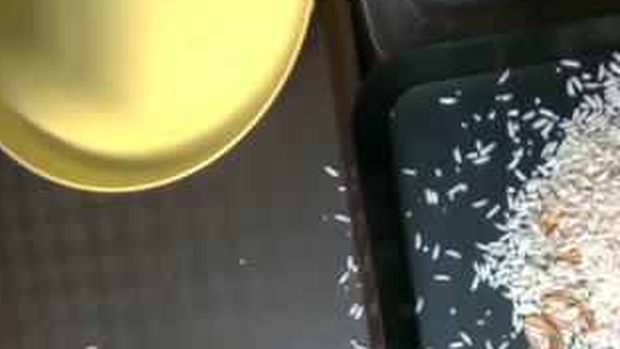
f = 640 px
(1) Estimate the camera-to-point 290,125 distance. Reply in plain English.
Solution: The camera is separated from point 290,125 by 279 millimeters.
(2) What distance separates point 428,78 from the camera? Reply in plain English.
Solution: From the viewpoint of this photo, point 428,78 is 264 millimeters away.
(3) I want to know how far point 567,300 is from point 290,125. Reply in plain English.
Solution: Measured in 3D, the distance from point 567,300 to point 290,125 is 131 millimeters.
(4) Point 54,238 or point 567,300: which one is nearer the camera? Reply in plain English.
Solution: Of point 54,238 and point 567,300, nearest the camera position is point 567,300.
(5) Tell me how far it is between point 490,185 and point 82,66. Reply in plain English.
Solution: Measured in 3D, the distance from point 490,185 to point 82,66 is 191 millimeters.
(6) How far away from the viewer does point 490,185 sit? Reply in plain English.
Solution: The distance from the camera to point 490,185 is 262 millimeters.
